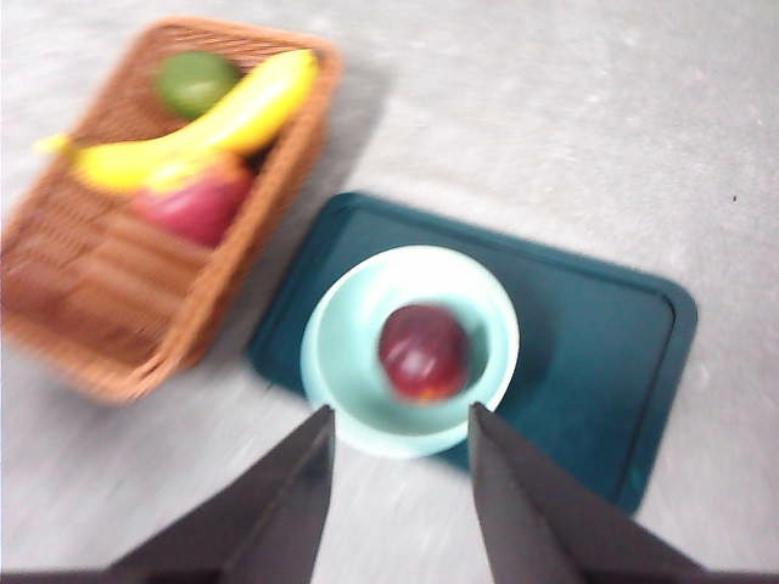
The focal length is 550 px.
Question: Does the ray from the fingers go within 5 cm of the plum?
Answer: no

Question: The dark tray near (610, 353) on the left side of the tool?
Answer: no

Question: Report fingertip-to-green bowl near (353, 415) range. Give it in centimetres.
Answer: 19.6 cm

Question: Does the TCP fall short of the dark tray after 10 cm along its heading?
Answer: yes

